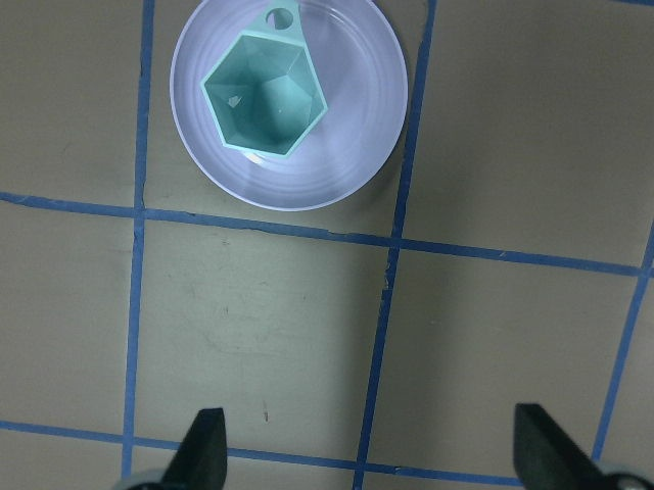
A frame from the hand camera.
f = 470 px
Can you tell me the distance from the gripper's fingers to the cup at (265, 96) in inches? 12.9 in.
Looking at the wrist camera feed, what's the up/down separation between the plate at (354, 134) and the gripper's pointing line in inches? 5.0 in up.
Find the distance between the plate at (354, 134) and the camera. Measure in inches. 16.7 in.
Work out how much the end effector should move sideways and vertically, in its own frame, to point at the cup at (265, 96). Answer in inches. 2.8 in left / 6.3 in up.
